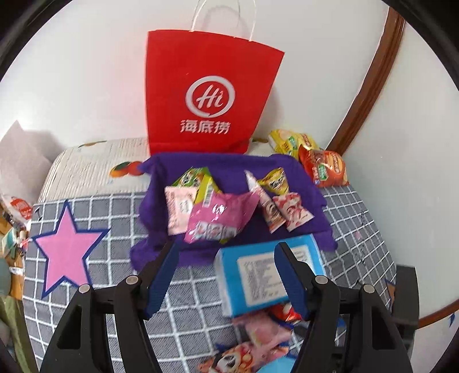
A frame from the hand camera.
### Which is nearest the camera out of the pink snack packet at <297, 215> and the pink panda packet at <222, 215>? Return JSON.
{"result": "pink panda packet"}

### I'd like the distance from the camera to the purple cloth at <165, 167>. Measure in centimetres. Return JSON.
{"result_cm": 32.4}

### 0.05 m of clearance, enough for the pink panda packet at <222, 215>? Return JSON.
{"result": false}

